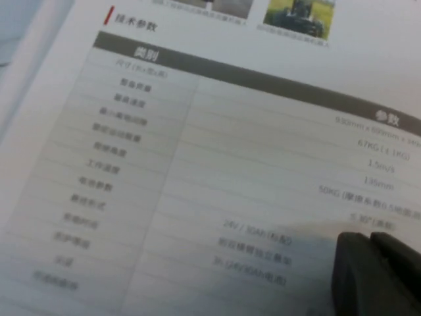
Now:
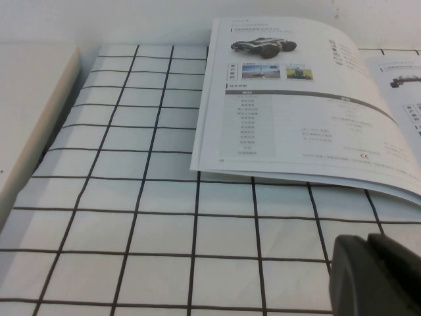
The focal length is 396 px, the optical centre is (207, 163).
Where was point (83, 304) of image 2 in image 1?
out of view
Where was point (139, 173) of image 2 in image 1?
out of view
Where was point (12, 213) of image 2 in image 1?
out of view
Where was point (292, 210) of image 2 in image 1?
out of view
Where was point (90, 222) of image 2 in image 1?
out of view
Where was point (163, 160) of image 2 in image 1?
out of view
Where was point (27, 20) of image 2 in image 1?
out of view
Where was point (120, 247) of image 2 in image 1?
out of view
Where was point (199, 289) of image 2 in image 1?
out of view
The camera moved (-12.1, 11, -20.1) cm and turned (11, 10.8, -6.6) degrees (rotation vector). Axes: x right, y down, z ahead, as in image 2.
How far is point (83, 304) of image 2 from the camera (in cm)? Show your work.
In image 1: out of view, so can't triangulate
Estimated depth ~ 26.1 cm
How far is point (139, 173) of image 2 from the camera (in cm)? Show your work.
In image 1: out of view, so can't triangulate
Estimated depth ~ 35.7 cm
